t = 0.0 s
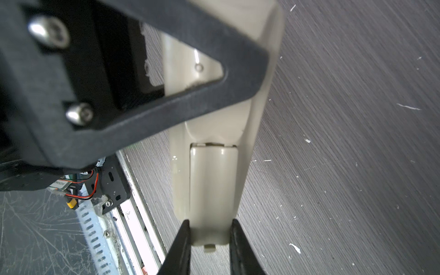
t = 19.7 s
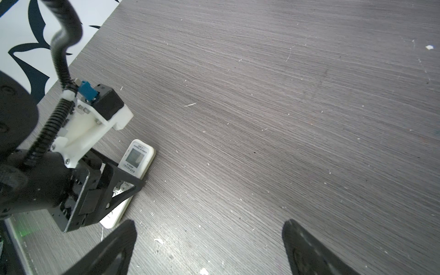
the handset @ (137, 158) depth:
26.4 cm
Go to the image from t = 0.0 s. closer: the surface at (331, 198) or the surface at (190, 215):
The surface at (190, 215)
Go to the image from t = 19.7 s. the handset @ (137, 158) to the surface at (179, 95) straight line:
13.5 cm
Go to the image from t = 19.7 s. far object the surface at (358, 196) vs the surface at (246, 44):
The surface at (246, 44)
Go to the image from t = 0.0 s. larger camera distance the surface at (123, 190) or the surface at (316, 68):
The surface at (123, 190)
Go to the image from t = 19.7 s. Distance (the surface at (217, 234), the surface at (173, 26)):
43.0 cm
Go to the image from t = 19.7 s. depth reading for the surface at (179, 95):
30.7 cm
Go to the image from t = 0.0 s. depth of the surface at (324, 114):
20.5 cm
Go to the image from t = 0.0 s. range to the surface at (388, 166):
18.8 cm
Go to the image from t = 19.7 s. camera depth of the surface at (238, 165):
23.3 cm
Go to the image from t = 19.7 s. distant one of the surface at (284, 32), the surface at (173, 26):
The surface at (173, 26)
